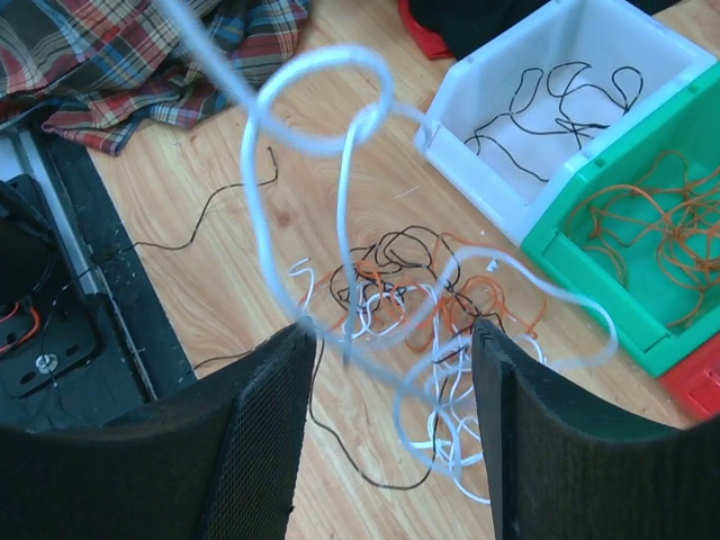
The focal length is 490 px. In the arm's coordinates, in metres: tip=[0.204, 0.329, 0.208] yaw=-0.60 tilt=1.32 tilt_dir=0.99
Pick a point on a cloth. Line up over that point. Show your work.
Cloth: at (79, 66)
Where the gripper would land: (425, 422)
Error right in the image ≈ -0.292 m
Error up in the image ≈ 0.285 m
Image right, in the arm's axes = (cos(yaw), sin(yaw)) = (cos(-0.60), sin(-0.60)) = (0.825, -0.565)
Image up, in the arm's axes = (-sin(yaw), cos(yaw)) = (0.565, 0.825)
Move = error right · image right + error up · image up = -0.292 · (0.825, -0.565) + 0.285 · (0.565, 0.825) = (-0.080, 0.400) m
Goal = tip + move = (0.204, 0.329) + (-0.080, 0.400) = (0.124, 0.729) m
Distance to move = √((-0.080)² + 0.400²) = 0.408 m
Already lined up (within 0.02 m)? 0.408 ≥ 0.02, so no
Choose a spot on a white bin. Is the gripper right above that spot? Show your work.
White bin: at (599, 33)
Where the gripper would land: (425, 422)
Error right in the image ≈ 0.143 m
Error up in the image ≈ 0.287 m
Image right, in the arm's axes = (cos(yaw), sin(yaw)) = (cos(-0.60), sin(-0.60)) = (0.825, -0.565)
Image up, in the arm's axes = (-sin(yaw), cos(yaw)) = (0.565, 0.825)
Move = error right · image right + error up · image up = 0.143 · (0.825, -0.565) + 0.287 · (0.565, 0.825) = (0.280, 0.156) m
Goal = tip + move = (0.204, 0.329) + (0.280, 0.156) = (0.484, 0.485) m
Distance to move = √(0.280² + 0.156²) = 0.321 m
Lined up (within 0.02 m)? 0.321 ≥ 0.02, so no
